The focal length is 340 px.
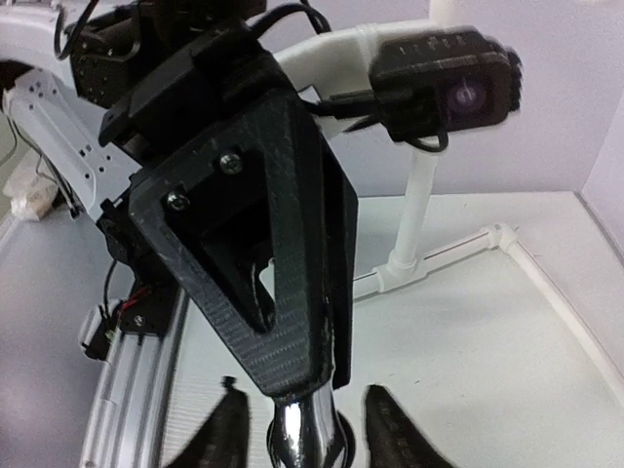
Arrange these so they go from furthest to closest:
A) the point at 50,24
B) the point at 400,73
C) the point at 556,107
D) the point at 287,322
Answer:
the point at 556,107, the point at 50,24, the point at 400,73, the point at 287,322

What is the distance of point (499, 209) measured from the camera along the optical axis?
1.689 feet

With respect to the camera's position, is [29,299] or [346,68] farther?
[29,299]

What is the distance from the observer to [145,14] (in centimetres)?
13.8

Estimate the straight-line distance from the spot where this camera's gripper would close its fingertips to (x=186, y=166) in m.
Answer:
0.082

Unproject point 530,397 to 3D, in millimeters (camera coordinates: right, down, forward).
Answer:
(260, 187, 295)

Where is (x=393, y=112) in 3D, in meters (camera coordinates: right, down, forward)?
(0.031, -0.043, 0.109)

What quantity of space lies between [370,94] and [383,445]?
11.4 cm

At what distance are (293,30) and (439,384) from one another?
1.527 feet

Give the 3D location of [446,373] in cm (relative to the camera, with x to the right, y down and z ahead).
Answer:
(15.9, 15.7, 33.5)

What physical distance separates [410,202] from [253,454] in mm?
307

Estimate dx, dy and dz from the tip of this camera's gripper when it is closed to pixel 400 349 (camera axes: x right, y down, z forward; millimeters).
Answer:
(108, 82, 270)

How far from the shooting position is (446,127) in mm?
114

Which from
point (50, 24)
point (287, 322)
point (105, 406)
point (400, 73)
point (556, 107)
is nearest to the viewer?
point (287, 322)

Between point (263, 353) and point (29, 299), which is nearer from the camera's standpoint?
point (263, 353)

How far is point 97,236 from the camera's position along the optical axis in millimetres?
531

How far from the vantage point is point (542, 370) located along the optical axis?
12.38 inches

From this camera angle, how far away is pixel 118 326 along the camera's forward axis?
0.391m

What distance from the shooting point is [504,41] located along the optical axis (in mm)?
370

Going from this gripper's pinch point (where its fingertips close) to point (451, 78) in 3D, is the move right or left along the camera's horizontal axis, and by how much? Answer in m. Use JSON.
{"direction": "right", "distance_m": 0.046}

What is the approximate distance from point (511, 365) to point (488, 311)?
0.261 ft

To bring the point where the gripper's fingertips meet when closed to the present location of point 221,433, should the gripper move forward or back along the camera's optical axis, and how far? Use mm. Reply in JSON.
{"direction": "back", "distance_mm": 27}

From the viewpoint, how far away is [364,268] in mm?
452

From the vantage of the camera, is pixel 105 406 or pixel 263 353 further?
pixel 105 406

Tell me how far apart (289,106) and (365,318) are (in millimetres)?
346

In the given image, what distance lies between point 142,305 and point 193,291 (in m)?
0.375

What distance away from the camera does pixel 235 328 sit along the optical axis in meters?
0.081
